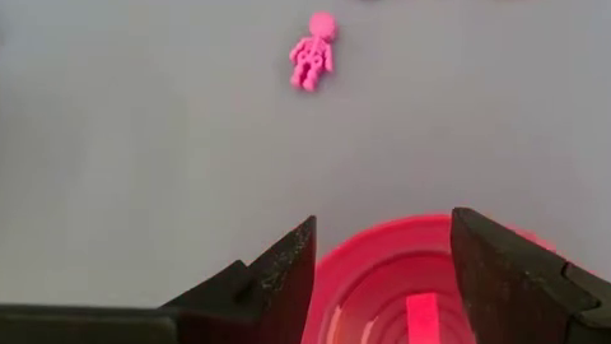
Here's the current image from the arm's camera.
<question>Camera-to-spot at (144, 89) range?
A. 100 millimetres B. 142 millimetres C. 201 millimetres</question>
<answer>C</answer>
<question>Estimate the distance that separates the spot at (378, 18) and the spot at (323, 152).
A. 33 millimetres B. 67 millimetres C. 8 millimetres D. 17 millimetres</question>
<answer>B</answer>
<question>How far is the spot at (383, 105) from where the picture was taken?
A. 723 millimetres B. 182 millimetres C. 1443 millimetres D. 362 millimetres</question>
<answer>B</answer>
